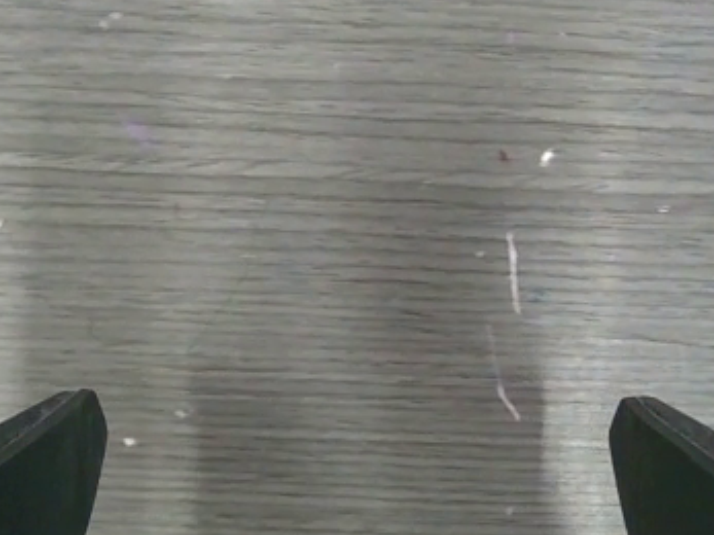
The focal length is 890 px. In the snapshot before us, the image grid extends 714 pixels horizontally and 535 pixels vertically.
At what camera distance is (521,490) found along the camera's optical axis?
0.181 metres

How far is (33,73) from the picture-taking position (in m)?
0.183

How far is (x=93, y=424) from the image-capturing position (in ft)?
0.495

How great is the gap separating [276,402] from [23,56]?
8.7cm

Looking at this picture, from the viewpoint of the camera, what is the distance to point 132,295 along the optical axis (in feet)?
0.595

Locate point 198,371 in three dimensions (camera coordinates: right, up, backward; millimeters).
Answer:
(-32, -21, -181)

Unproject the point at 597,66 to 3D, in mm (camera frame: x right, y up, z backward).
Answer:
(50, 41, -186)

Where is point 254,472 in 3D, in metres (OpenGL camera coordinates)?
(-0.021, -0.042, -0.180)

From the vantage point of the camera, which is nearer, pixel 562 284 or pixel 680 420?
pixel 680 420

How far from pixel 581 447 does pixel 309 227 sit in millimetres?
72

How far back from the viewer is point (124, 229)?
0.182 metres

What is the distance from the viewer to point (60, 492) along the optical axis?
5.18 inches

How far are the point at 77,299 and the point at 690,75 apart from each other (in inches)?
5.30

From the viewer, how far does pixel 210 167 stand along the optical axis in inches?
7.21

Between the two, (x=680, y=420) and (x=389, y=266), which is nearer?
(x=680, y=420)

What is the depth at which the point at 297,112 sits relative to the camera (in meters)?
0.184

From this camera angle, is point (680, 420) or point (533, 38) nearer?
point (680, 420)

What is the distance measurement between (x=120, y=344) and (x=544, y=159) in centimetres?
9.5

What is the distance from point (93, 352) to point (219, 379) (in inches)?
1.02

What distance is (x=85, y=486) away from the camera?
0.142m

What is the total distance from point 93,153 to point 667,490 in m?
0.127
